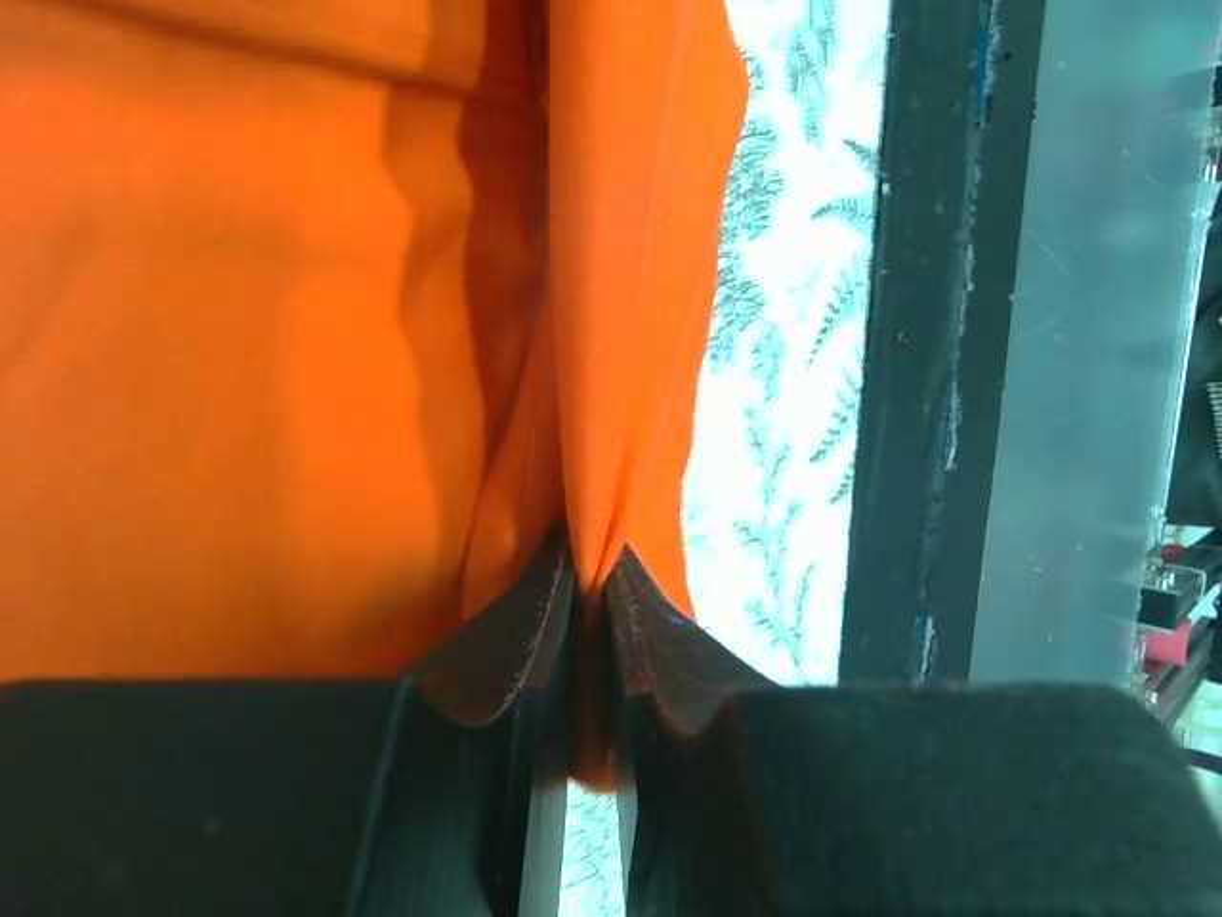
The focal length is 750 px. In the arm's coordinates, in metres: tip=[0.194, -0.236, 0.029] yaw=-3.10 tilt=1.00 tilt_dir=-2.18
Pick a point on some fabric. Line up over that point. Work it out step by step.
Fabric: at (340, 329)
Where the gripper would land: (561, 547)
Offset right in the image ≈ -0.047 m
Offset up in the image ≈ 0.043 m
Image right, in the arm's axes = (cos(yaw), sin(yaw)) = (cos(-3.10), sin(-3.10)) = (-0.999, -0.042)
Image up, in the arm's axes = (-sin(yaw), cos(yaw)) = (0.042, -0.999)
Move = offset right × image right + offset up × image up = -0.047 × (-0.999, -0.042) + 0.043 × (0.042, -0.999) = (0.049, -0.041) m
New position = tip + move = (0.194, -0.236) + (0.049, -0.041) = (0.243, -0.277) m
Distance to move = √(0.049² + (-0.041)²) = 0.064 m
Already lined up (within 0.02 m)? 0.064 ≥ 0.02, so no
